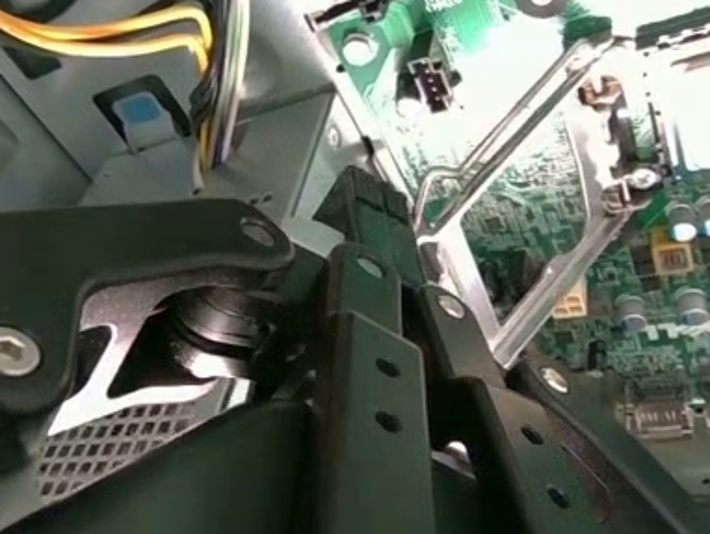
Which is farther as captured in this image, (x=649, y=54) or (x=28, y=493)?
(x=649, y=54)

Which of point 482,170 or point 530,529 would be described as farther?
point 482,170

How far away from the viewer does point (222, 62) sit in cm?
16.9

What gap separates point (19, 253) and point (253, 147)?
11.6 centimetres

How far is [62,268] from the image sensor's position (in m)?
0.09

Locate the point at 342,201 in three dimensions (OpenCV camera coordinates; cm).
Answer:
(-0.3, -1.3, 15.4)

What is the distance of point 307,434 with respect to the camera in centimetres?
8.6

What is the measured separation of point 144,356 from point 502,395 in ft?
0.17

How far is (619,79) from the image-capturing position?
6.74 inches

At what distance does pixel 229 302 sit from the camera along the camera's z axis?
4.36 inches

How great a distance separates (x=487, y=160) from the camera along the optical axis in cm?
18.8

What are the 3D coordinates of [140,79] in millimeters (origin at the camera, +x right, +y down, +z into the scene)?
(-61, -53, 207)

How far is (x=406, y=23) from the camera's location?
0.560 feet

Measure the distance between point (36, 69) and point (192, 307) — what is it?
0.453ft

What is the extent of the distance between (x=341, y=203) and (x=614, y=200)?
8.0 centimetres

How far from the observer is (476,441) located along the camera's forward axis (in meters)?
0.10

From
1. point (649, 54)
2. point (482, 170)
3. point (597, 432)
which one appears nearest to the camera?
point (597, 432)

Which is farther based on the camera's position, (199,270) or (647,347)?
(647,347)

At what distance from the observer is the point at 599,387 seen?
0.835 feet

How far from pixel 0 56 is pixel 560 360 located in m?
0.20

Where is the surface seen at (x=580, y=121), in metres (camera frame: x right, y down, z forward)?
(0.054, -0.035, 0.181)

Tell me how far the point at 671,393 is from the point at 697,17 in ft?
0.45

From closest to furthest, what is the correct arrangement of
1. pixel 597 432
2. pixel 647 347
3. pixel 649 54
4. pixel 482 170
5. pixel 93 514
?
pixel 93 514 < pixel 597 432 < pixel 649 54 < pixel 482 170 < pixel 647 347
